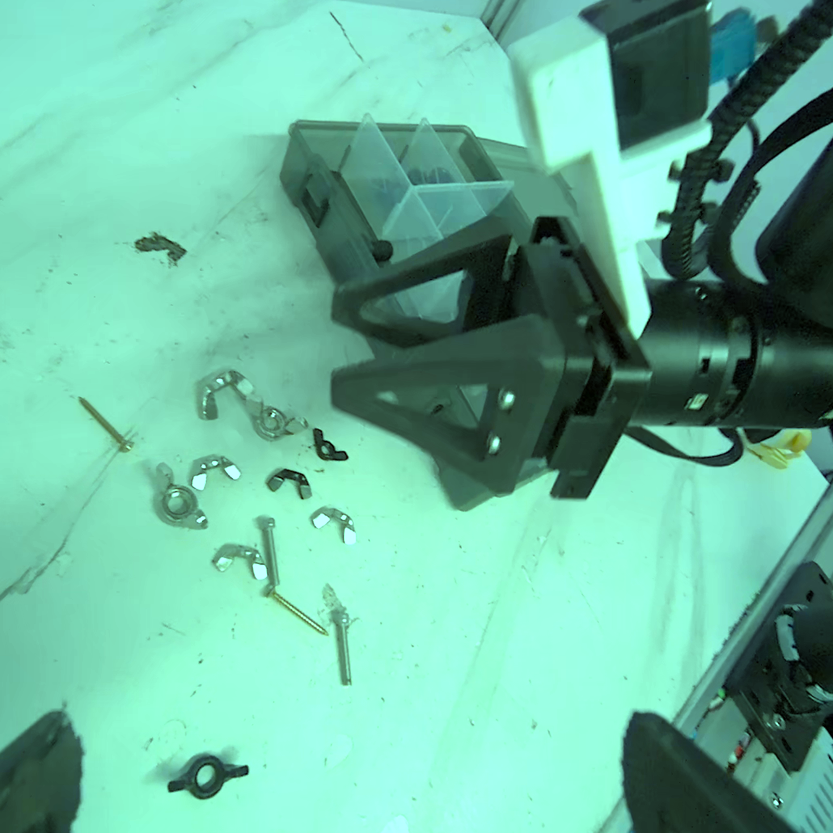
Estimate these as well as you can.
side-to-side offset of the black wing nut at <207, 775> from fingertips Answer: Left by 68 millimeters.
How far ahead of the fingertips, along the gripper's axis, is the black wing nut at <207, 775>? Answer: 100 millimeters.
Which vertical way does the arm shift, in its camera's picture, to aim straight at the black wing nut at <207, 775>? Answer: Down.
